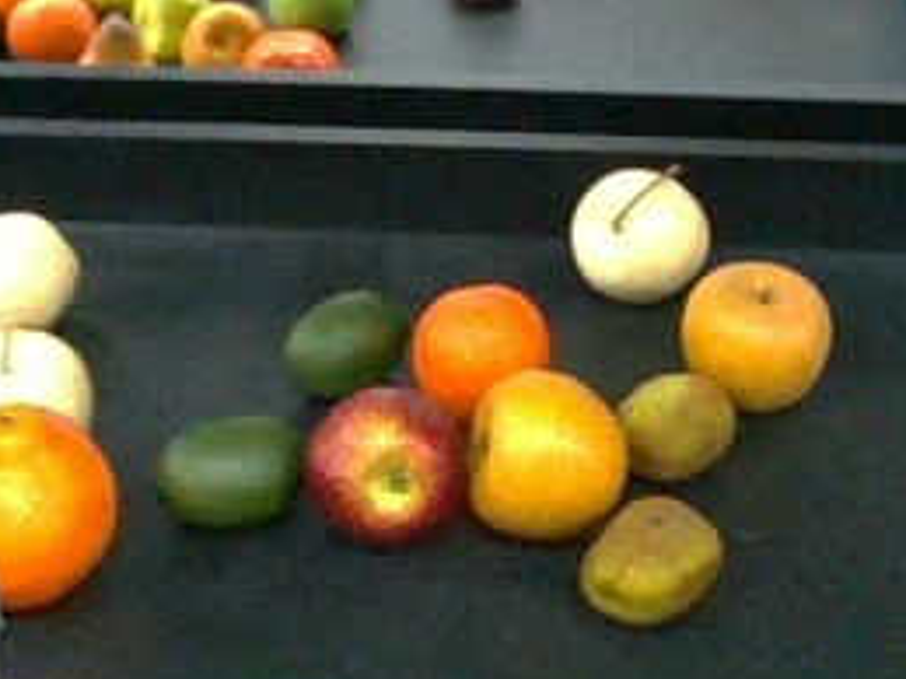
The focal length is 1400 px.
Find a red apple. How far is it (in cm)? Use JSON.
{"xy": [386, 460], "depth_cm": 69.0}
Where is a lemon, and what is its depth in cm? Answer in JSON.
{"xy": [540, 453], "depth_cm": 69.3}
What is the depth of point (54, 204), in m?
1.012
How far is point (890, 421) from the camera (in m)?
0.803
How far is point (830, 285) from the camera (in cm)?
93.2
